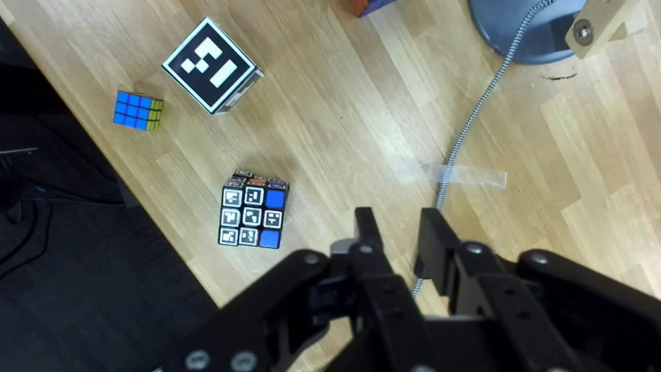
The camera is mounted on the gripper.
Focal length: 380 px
| depth reading for the butcher-block tabletop at (341, 134) | 0.376 m |
| depth reading for point (26, 332) | 1.168 m |
| depth reading for point (542, 139) | 0.392 m |
